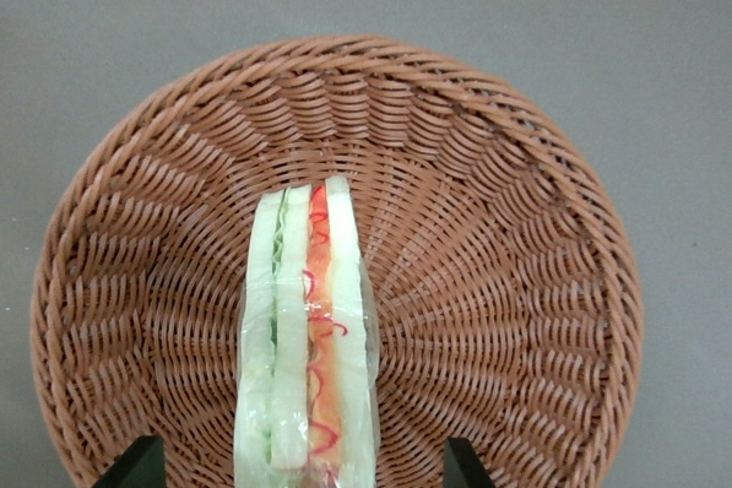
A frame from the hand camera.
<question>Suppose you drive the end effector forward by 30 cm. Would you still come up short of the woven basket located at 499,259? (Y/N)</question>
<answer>N</answer>
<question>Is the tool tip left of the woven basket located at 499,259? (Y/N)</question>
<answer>Y</answer>
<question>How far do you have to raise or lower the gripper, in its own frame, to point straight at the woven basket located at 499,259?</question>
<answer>up by 5.4 cm</answer>
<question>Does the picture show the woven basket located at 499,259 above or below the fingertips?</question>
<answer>above</answer>
